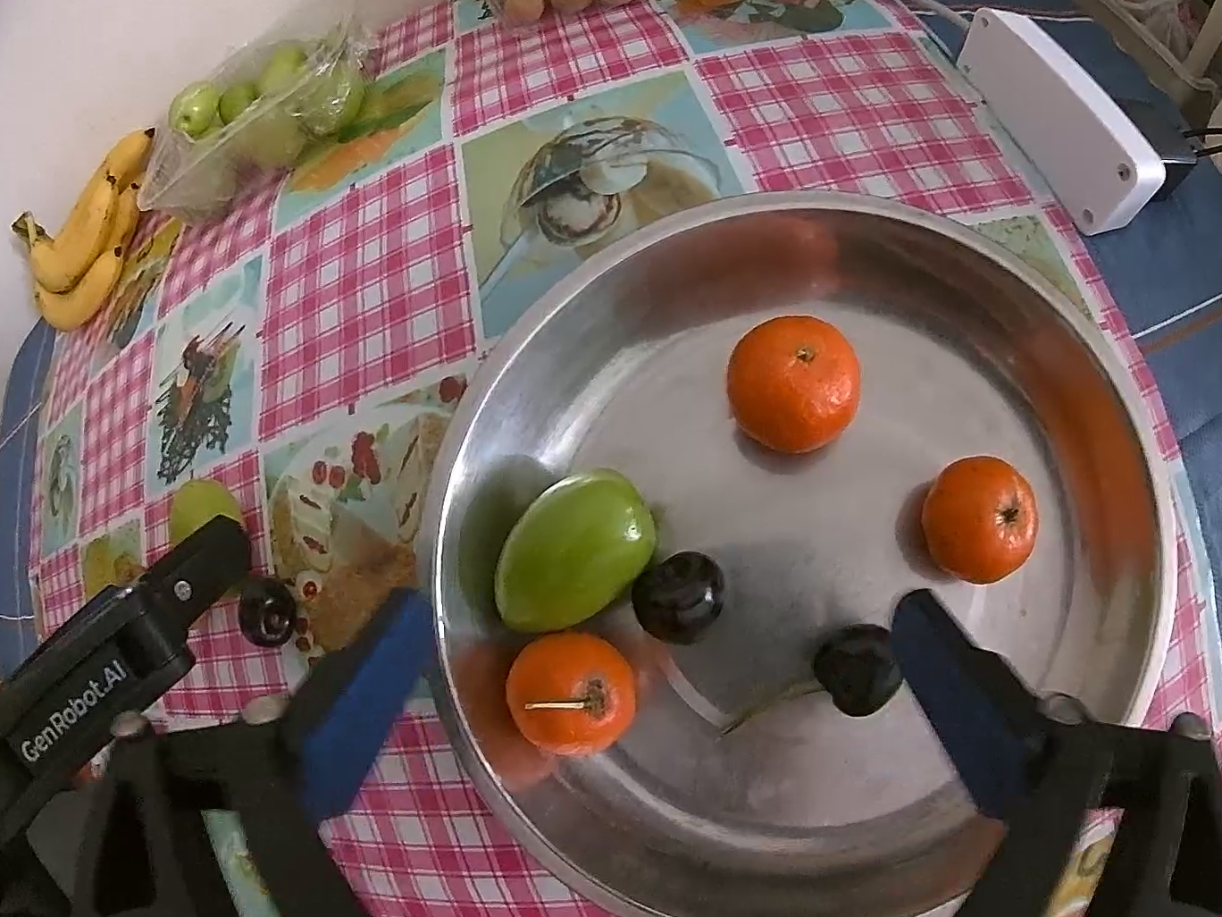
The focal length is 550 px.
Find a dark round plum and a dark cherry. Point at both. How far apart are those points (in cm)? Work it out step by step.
Dark round plum: at (677, 598), depth ~ 14.3 cm
Dark cherry: at (265, 602), depth ~ 16.6 cm
Offset across the image ~ 15.9 cm
Depth offset = 16.6 - 14.3 = 2.3 cm
Total distance = sqrt(offset across the image**2 + depth offset**2) = sqrt(15.9**2 + 2.3**2) = 16.1 cm
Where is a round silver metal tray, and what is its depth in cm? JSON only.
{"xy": [811, 828], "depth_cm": 13.7}
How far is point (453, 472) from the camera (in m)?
0.153
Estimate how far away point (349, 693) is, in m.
0.072
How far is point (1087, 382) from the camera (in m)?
0.136
